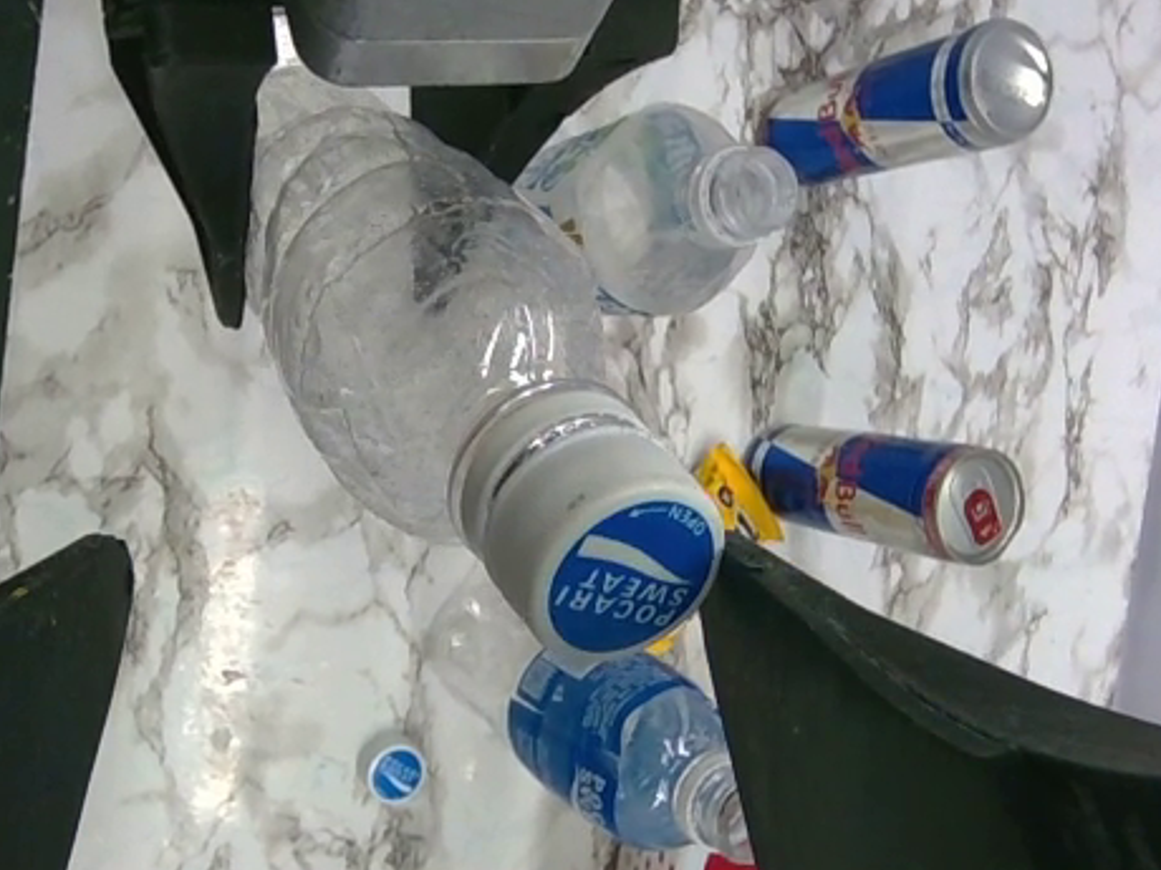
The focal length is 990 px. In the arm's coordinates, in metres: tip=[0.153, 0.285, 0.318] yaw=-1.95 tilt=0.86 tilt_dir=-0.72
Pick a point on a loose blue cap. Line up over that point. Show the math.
Loose blue cap: at (394, 767)
Where the gripper would land: (184, 424)
Offset right in the image ≈ 0.091 m
Offset up in the image ≈ -0.165 m
Image right, in the arm's axes = (cos(yaw), sin(yaw)) = (cos(-1.95), sin(-1.95)) = (-0.370, -0.929)
Image up, in the arm's axes = (-sin(yaw), cos(yaw)) = (0.929, -0.370)
Move = offset right × image right + offset up × image up = 0.091 × (-0.370, -0.929) + (-0.165) × (0.929, -0.370) = (-0.187, -0.023) m
Target = tip + move = (0.153, 0.285) + (-0.187, -0.023) = (-0.034, 0.262) m
Length of the move = √((-0.187)² + (-0.023)²) = 0.188 m
Lined up to begin with (within 0.02 m)? 0.188 ≥ 0.02, so no
